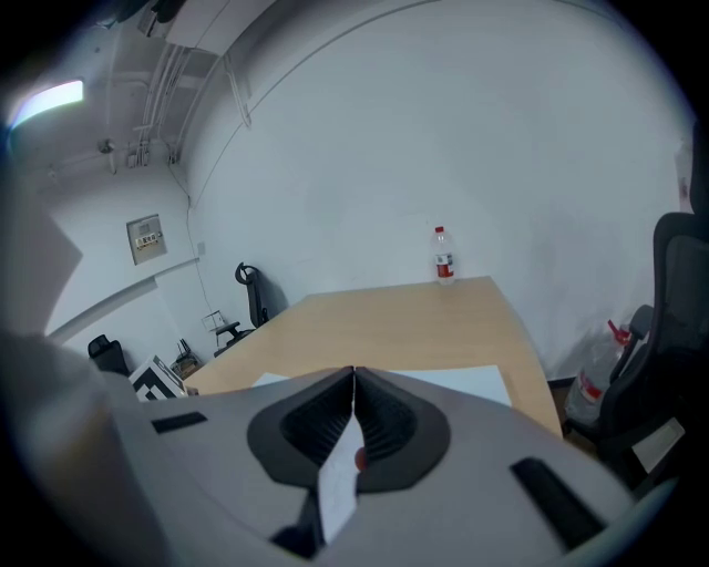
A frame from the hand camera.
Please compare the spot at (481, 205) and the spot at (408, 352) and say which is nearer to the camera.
The spot at (408, 352)
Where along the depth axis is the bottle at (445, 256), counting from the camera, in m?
~0.580 m
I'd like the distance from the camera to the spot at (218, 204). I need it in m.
~1.184 m
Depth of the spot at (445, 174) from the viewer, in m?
~0.514 m
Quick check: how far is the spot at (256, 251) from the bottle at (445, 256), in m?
~1.251 m
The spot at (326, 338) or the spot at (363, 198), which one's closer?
The spot at (326, 338)
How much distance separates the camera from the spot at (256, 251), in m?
~1.150 m
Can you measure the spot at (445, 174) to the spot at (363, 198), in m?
~0.348 m
